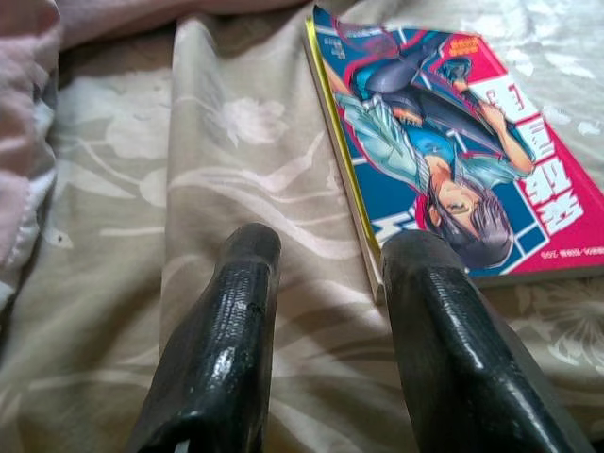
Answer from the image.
Depth of the surface at x=344, y=59 minus depth of the surface at x=38, y=244, in centimeters? Roughly is fine.
=> 8 cm
